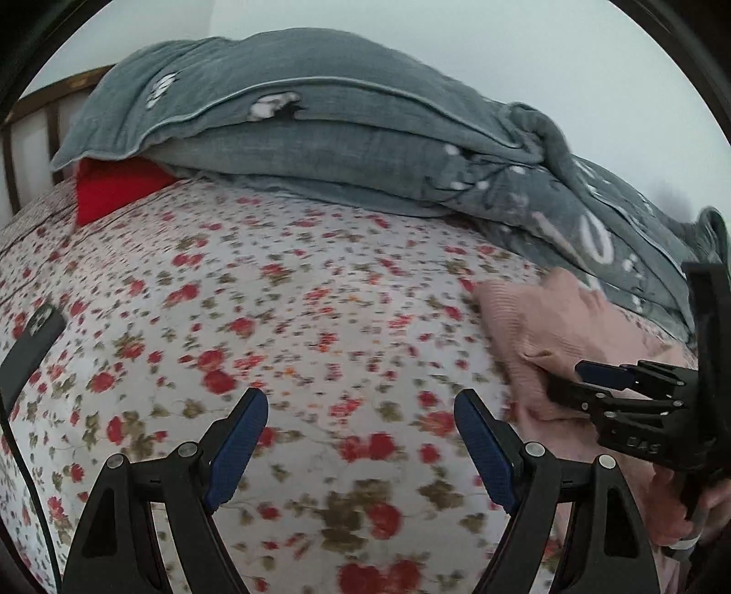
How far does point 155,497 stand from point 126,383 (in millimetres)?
141

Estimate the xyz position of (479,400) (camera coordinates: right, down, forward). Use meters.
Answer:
(0.045, 0.032, 0.098)

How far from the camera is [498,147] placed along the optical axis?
312 mm

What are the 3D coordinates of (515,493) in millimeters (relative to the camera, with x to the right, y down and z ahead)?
(42, 48, 58)

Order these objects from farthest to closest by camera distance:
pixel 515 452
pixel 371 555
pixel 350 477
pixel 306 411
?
pixel 306 411
pixel 350 477
pixel 371 555
pixel 515 452

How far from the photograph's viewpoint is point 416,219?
39.8 centimetres

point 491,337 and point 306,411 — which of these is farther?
point 491,337

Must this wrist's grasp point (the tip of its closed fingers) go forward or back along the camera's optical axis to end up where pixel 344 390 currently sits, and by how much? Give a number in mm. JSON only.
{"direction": "forward", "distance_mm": 47}

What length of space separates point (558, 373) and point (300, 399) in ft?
0.62

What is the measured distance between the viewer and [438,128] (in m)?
0.29

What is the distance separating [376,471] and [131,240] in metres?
0.40

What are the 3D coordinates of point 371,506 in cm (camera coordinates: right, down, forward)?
(0.6, 9.7, 12.3)

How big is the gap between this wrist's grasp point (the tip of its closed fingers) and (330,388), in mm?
52

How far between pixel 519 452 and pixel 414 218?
15.11 inches

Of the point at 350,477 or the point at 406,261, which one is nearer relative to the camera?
the point at 350,477

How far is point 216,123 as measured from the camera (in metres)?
0.28

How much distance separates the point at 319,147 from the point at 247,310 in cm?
24.3

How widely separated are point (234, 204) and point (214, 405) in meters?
0.33

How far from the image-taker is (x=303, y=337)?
20.5 centimetres

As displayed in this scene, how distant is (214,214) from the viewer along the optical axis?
1.109 feet

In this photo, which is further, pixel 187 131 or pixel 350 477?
pixel 187 131

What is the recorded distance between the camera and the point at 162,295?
0.21 metres

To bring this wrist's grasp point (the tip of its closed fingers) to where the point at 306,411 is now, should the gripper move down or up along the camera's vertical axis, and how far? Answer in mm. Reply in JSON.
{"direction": "down", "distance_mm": 22}

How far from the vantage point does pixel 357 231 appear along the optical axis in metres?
0.34

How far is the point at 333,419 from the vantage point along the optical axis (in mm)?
162

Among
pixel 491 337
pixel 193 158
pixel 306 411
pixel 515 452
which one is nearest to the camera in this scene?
pixel 515 452

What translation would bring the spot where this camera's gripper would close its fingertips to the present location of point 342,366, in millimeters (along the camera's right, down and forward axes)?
(-13, -2, 61)
